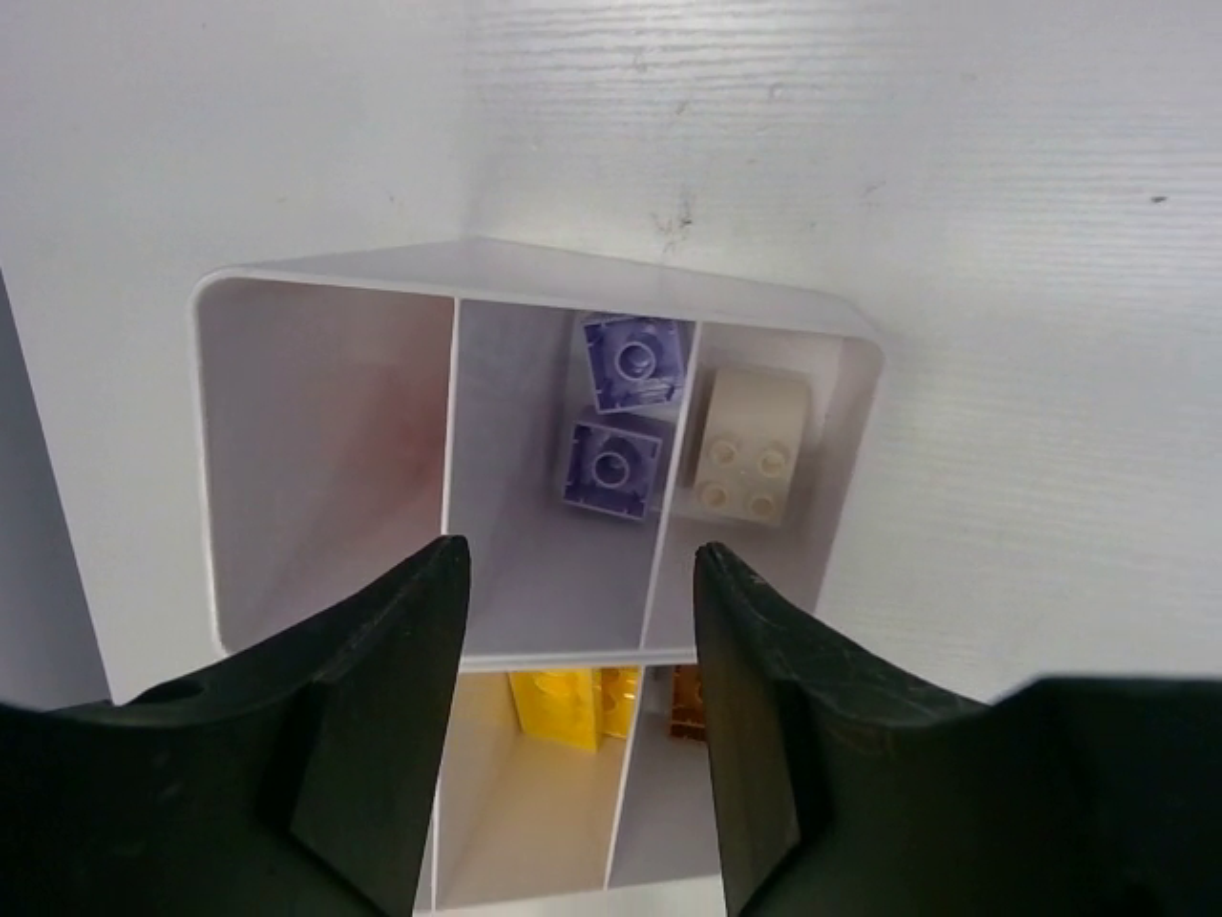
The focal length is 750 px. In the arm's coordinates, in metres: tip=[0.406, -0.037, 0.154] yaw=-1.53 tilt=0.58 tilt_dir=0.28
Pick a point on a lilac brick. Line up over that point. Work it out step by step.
Lilac brick: at (617, 449)
Going straight down, the gripper lands at: (641, 415)
Error right in the picture ≈ -0.007 m
Error up in the picture ≈ -0.012 m
Picture right, in the arm's axes = (cos(yaw), sin(yaw)) = (cos(-1.53), sin(-1.53)) = (0.041, -0.999)
Picture up, in the arm's axes = (-sin(yaw), cos(yaw)) = (0.999, 0.041)
Move = error right · picture right + error up · picture up = -0.007 · (0.041, -0.999) + (-0.012) · (0.999, 0.041) = (-0.012, 0.007) m
New position = tip + move = (0.406, -0.037) + (-0.012, 0.007) = (0.394, -0.030) m
Length of the move = √((-0.012)² + 0.007²) = 0.014 m
Lined up already (within 0.02 m)? 0.014 < 0.02, so yes
